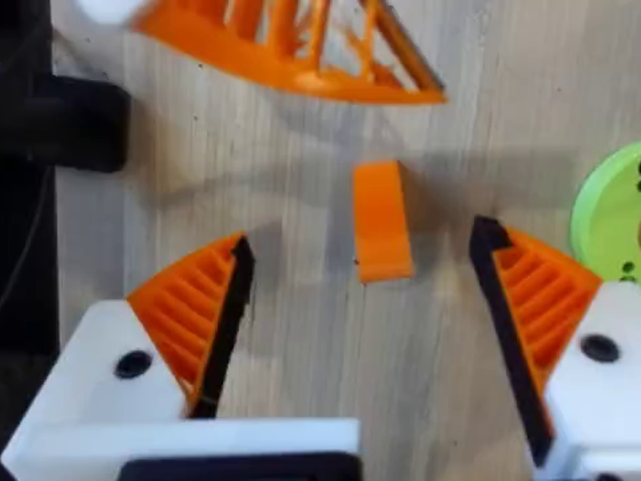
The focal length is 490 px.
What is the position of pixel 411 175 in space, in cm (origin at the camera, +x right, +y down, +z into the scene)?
(4.9, -3.5, 26.0)

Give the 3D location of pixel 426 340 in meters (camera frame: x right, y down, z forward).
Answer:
(0.061, 0.057, 0.276)

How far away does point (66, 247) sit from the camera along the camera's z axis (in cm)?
29.2

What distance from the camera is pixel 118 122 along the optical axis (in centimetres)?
26.2

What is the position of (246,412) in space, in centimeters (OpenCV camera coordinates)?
(-4.4, 10.3, 29.8)

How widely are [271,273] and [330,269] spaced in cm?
3.4

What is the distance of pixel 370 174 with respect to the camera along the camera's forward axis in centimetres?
22.1

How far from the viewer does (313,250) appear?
10.81 inches

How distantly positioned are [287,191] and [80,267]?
0.131 metres

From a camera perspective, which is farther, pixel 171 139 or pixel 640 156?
pixel 171 139

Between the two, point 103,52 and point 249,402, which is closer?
point 103,52

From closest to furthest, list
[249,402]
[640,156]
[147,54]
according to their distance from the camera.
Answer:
[640,156]
[147,54]
[249,402]

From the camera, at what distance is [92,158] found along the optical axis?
258 millimetres

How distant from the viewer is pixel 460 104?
0.821 feet

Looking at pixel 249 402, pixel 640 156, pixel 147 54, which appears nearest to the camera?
pixel 640 156

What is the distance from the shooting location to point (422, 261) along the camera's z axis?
26.9 cm

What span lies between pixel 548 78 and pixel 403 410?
0.657ft

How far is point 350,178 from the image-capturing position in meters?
0.264

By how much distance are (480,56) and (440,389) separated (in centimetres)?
18.5

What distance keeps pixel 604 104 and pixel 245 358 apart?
241 millimetres

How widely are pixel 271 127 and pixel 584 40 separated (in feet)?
0.546

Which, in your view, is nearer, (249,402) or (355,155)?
(355,155)

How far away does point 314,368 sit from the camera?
0.287 meters
